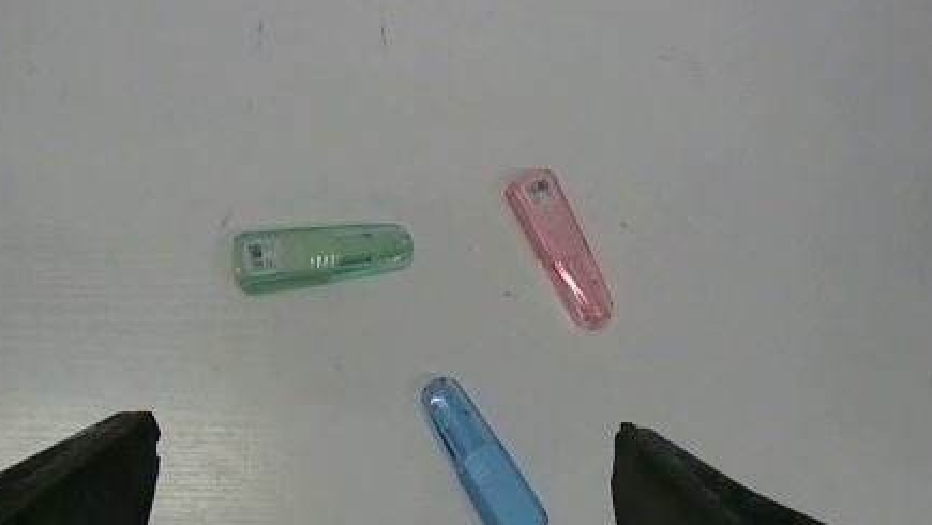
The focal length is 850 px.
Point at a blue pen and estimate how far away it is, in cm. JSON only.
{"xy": [502, 496], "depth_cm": 38.1}
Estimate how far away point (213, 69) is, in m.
0.412
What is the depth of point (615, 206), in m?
0.444
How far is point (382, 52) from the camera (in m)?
0.435
